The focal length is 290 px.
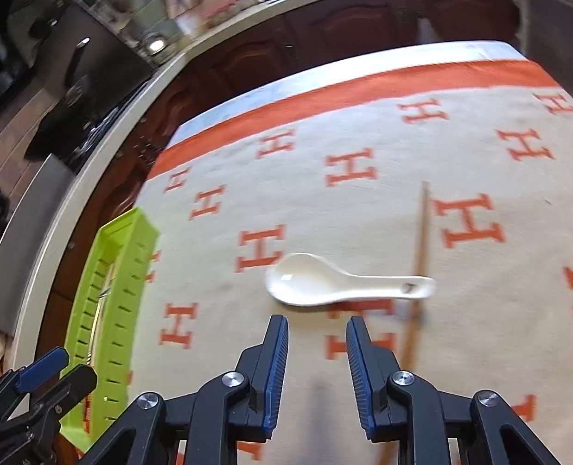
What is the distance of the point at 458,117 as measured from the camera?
0.775 feet

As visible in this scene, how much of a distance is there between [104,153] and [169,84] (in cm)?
36.1

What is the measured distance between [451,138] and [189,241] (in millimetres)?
297

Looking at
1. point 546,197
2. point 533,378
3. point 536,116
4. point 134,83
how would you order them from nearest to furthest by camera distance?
point 533,378
point 546,197
point 536,116
point 134,83

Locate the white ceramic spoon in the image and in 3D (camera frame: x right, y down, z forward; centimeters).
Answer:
(340, 285), at (3.7, 3.7, 19.0)

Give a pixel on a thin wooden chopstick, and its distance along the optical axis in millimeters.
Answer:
(422, 235), 191 millimeters

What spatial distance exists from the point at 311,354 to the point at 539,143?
0.278 m

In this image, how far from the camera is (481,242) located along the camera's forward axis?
0.541 ft

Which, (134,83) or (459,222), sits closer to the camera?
(459,222)

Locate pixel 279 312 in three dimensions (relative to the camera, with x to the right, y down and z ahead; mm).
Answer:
(-6, 61, 210)

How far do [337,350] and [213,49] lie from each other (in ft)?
3.181

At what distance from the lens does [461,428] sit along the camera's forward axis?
0.176 feet

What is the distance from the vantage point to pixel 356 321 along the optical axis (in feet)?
0.365

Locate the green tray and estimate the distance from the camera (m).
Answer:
[118,290], 0.272 m

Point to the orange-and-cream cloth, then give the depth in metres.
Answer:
(535, 197), 0.158 metres

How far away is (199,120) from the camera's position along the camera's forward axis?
20.96 inches

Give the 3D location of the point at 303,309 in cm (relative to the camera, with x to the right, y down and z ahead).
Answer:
(1.2, 5.6, 20.3)

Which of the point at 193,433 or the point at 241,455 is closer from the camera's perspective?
the point at 193,433

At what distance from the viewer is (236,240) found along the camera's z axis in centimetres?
27.6

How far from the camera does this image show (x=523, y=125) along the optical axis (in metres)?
0.195

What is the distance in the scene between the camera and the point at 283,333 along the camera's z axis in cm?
10.6
